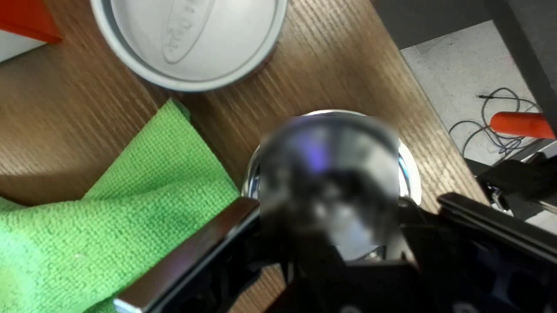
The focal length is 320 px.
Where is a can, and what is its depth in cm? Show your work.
Pixel: (192, 39)
Opposite edges: (109, 46), (274, 46)
Apparent size = 274 - 109 = 165 px
True size: about 6.0 cm
Depth = focal length * true size / apparent size = 320 * 6.0 / 165 = 11.6 cm
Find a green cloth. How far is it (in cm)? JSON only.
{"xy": [130, 230], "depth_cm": 14.2}
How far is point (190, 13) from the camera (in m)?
0.114
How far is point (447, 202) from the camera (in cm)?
11.1
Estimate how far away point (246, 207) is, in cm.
10.9
